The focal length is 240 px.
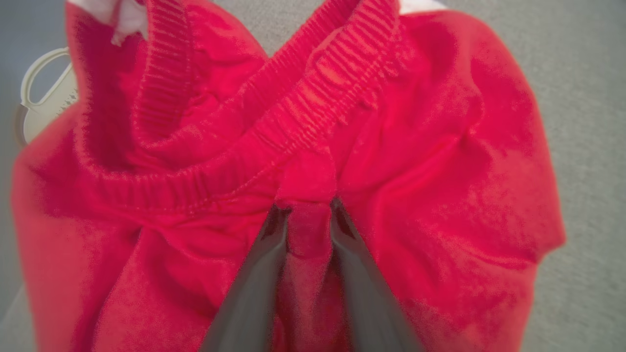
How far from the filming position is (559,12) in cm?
10.5
